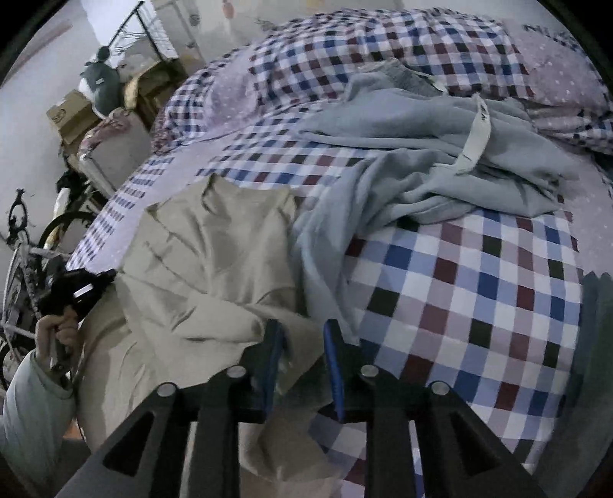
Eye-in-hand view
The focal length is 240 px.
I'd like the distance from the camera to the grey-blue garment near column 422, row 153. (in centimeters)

Around 23.8 cm.

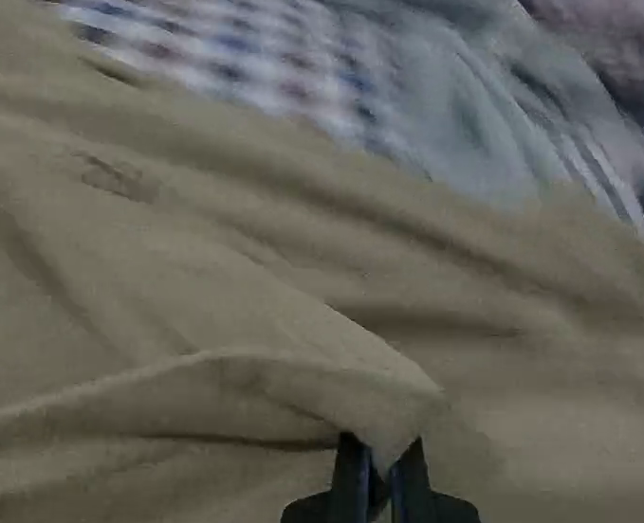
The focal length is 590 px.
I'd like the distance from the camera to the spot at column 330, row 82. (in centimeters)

Around 42.2 cm.

